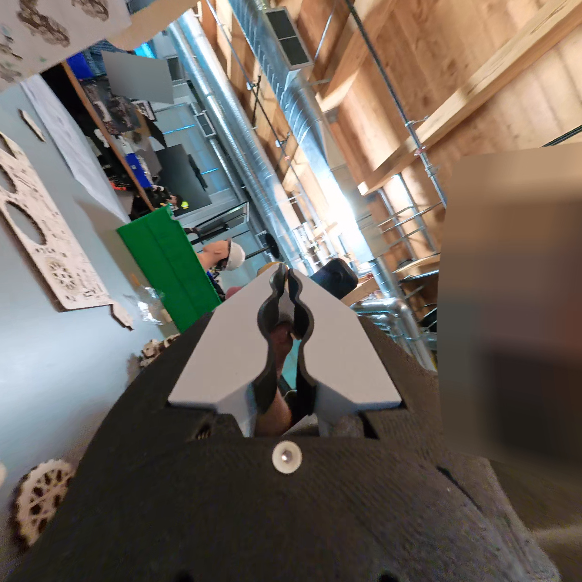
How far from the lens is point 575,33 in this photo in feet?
5.01

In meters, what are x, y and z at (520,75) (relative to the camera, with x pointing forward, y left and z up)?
(1.804, -1.697, 1.594)

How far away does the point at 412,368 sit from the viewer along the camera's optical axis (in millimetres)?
74

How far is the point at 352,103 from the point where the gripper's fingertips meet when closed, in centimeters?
392.1

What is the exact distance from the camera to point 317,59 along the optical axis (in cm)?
326.4

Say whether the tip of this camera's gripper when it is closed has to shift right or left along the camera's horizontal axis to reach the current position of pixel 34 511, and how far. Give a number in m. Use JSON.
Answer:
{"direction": "left", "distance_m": 0.095}

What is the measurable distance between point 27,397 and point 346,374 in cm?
14.3

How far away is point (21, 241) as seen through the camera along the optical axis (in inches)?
6.31

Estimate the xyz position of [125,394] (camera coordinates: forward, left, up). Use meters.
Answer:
(0.066, 0.045, -0.028)

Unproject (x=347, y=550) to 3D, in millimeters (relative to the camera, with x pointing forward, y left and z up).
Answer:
(39, -9, -42)

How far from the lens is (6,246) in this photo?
0.15 meters

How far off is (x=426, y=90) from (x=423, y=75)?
0.12 m

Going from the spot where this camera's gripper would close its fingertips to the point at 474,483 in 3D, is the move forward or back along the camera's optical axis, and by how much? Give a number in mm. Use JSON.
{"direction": "back", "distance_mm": 103}

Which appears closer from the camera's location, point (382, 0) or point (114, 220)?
point (114, 220)

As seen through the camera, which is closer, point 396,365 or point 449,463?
point 449,463

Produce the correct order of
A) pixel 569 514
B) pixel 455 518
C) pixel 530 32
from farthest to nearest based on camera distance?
pixel 530 32, pixel 569 514, pixel 455 518

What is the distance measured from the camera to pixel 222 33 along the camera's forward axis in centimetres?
469.0

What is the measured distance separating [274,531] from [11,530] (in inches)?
4.16

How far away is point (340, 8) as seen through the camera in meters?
2.69

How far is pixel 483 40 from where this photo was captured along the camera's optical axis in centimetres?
187.7

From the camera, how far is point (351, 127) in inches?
131.58

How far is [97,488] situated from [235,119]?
20.270 feet

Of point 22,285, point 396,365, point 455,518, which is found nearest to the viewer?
point 455,518

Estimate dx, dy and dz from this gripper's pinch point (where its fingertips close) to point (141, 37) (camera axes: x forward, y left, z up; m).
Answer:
(0.167, 0.196, 0.318)

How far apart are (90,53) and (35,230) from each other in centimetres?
268.5

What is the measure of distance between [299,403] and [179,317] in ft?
0.98
